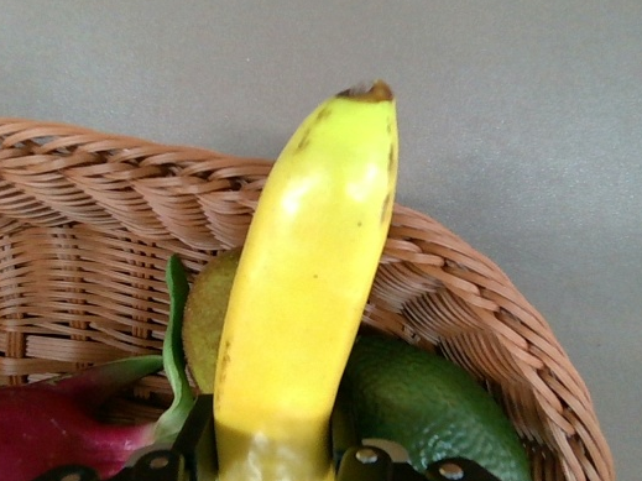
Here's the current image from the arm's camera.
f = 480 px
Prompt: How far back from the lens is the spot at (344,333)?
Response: 129 millimeters

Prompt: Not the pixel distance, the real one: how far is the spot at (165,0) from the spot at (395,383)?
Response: 193 millimeters

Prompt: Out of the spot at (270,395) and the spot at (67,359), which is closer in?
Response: the spot at (270,395)

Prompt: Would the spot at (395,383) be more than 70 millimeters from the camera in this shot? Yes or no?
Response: yes

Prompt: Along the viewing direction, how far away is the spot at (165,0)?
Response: 216 millimeters

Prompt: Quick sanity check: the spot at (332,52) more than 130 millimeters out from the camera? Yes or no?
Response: yes

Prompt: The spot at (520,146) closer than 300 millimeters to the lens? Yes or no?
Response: yes

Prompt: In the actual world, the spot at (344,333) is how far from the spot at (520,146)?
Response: 133 millimeters

